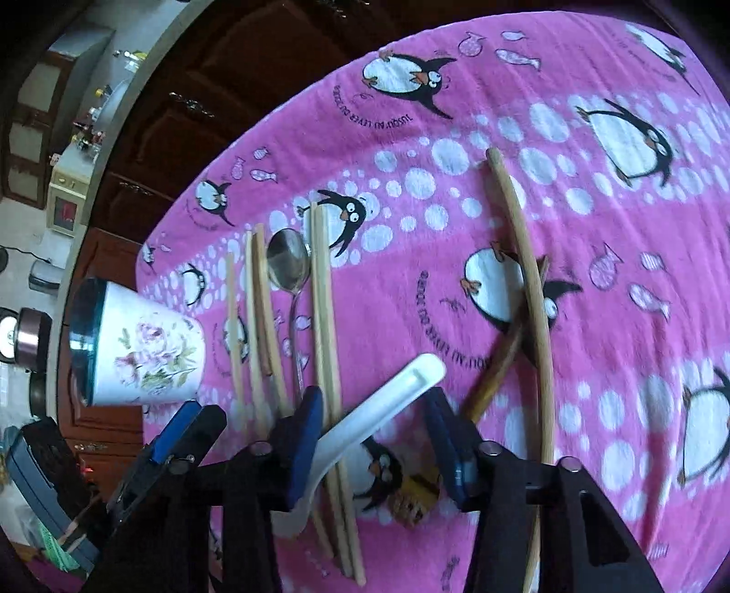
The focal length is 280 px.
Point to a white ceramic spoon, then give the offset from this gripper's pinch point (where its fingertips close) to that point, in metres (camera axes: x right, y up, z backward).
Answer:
(387, 402), offset (0.008, 0.002, 0.006)

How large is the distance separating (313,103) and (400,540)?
0.851 feet

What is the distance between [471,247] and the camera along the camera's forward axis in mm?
120

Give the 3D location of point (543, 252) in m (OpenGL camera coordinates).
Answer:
(0.076, 0.032, -0.102)

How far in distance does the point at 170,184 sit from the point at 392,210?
90.3 cm

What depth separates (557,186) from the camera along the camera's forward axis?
9.8cm

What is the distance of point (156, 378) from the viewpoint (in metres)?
0.188

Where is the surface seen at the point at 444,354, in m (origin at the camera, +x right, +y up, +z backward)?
(0.033, -0.013, -0.120)

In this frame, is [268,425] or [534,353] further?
[268,425]

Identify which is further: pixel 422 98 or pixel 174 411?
pixel 174 411

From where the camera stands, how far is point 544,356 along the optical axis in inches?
3.66

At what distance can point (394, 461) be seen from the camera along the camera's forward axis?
121mm

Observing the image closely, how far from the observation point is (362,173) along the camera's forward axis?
0.505 ft

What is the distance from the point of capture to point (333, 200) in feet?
0.547

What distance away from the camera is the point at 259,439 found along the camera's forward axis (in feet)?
0.555

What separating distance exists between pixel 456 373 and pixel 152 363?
22.8 cm

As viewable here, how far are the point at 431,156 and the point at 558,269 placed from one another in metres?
0.089

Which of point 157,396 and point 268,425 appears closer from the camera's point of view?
point 268,425
